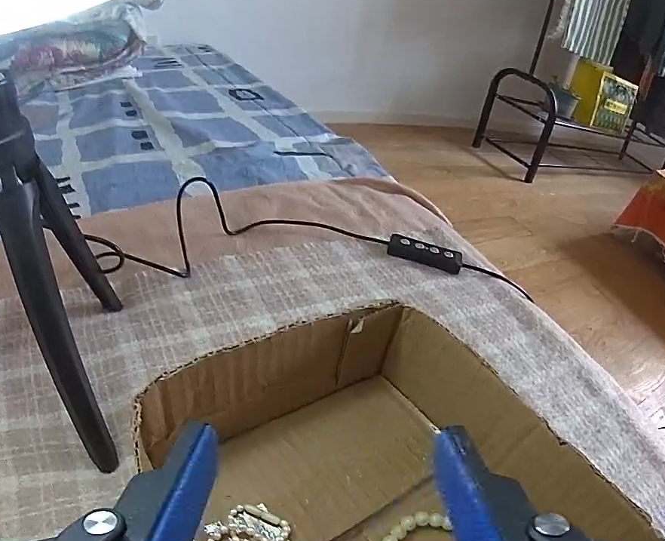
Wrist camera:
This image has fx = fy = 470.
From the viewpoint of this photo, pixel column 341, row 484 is 8.8 inches away.
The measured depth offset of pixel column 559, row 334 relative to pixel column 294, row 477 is 5.7 inches.
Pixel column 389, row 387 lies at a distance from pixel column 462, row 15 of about 74.8 inches.
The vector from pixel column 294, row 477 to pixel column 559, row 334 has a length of 10.5 inches.
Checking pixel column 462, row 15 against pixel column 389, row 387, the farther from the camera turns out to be pixel column 462, row 15.
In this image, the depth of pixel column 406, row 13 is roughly 63.0 inches.
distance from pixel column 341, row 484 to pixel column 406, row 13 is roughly 70.6 inches
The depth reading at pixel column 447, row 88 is 75.0 inches.
